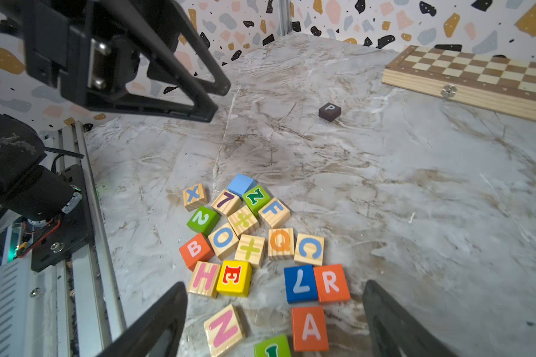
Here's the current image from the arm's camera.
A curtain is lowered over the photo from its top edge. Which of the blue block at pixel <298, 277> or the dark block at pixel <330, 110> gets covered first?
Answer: The dark block.
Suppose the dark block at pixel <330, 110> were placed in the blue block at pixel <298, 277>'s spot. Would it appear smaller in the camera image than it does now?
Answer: No.
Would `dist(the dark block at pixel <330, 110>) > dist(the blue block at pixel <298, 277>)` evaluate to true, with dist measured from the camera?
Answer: Yes.
